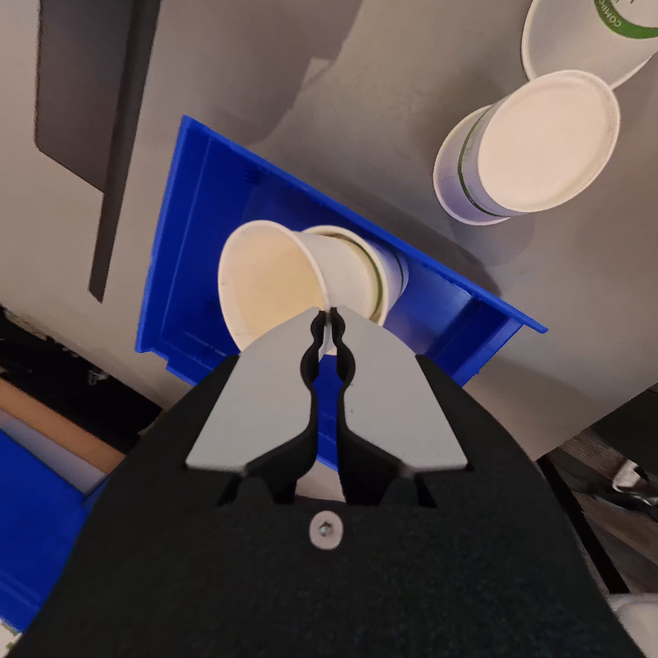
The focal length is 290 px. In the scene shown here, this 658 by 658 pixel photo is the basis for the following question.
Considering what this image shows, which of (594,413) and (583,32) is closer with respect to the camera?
(583,32)

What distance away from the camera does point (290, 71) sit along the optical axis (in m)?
0.251

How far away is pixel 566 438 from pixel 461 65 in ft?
1.254

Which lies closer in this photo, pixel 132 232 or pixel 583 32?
pixel 583 32

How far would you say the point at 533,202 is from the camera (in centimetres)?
15.8

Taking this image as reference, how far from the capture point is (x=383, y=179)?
0.875 ft

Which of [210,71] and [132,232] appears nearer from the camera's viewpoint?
[210,71]

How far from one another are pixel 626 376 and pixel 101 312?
63.7 cm

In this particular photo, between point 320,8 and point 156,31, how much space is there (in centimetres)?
15.4

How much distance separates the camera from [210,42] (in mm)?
257

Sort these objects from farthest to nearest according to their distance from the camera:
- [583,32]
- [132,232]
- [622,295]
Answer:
[132,232] > [622,295] > [583,32]

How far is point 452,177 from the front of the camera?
0.709 feet

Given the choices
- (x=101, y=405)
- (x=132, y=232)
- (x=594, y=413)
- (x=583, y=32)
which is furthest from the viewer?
(x=101, y=405)

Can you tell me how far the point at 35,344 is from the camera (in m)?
0.810

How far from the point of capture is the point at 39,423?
1.298ft

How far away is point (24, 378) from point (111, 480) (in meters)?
0.978

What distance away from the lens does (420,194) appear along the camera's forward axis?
0.868 ft

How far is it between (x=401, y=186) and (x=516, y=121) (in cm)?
12.5

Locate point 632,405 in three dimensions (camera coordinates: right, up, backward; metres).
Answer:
(0.344, -0.087, -0.321)

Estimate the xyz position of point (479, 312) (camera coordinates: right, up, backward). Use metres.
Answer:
(0.151, 0.016, -0.286)

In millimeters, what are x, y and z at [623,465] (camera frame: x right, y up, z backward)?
(1123, -521, -1079)

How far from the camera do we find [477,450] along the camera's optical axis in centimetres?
6.5

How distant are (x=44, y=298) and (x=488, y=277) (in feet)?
1.947
